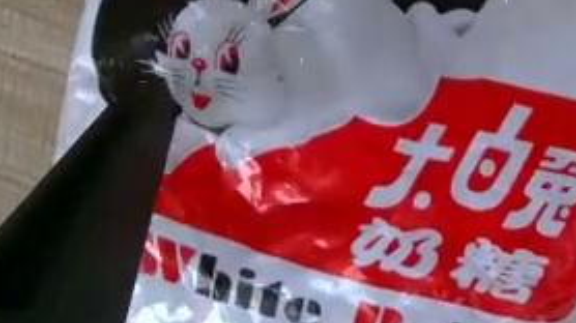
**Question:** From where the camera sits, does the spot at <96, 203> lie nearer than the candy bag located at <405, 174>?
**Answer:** yes

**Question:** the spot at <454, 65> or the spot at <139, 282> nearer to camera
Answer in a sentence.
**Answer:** It's the spot at <454, 65>.

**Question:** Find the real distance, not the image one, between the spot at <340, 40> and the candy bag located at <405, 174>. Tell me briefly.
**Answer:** Straight line: 1.0 in.

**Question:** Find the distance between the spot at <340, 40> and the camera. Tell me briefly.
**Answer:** Approximately 4.2 in.

